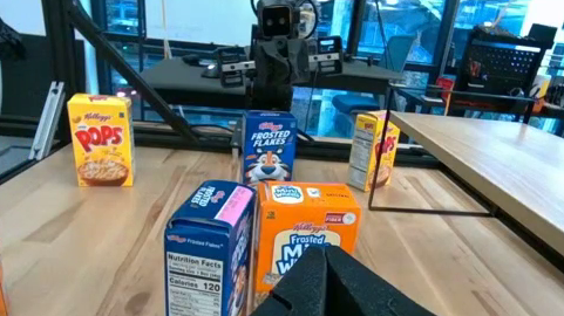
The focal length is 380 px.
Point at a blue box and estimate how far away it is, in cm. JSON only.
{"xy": [269, 126], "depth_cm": 52.7}
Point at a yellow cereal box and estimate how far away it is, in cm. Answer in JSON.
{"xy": [100, 112], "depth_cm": 50.0}
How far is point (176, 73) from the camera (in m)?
1.227
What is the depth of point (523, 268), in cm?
46.0
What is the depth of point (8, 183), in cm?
52.3
